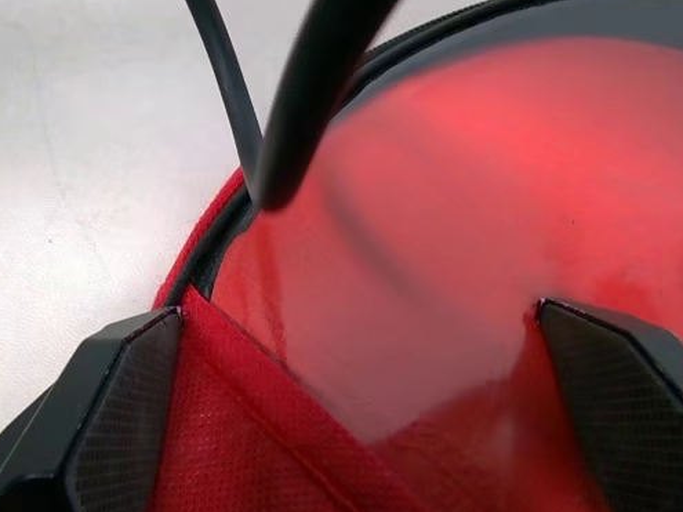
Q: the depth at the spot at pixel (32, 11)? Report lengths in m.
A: Its depth is about 0.17 m.
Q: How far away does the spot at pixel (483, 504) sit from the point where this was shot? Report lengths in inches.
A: Looks like 3 in.
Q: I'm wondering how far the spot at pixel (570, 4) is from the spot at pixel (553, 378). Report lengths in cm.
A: I'd say 10 cm.
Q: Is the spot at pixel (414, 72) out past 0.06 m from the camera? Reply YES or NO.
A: YES.
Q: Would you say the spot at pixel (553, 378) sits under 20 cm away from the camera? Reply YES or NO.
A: YES.
